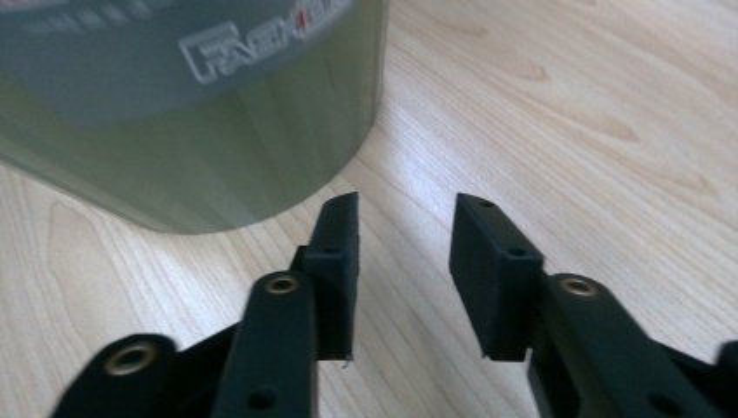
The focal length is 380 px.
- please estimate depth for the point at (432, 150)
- ~7 inches
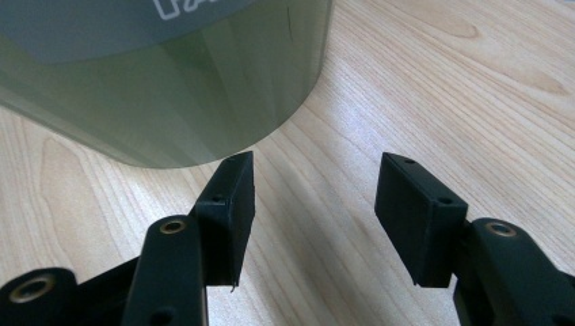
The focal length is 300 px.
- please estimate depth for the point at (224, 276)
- ~3 inches
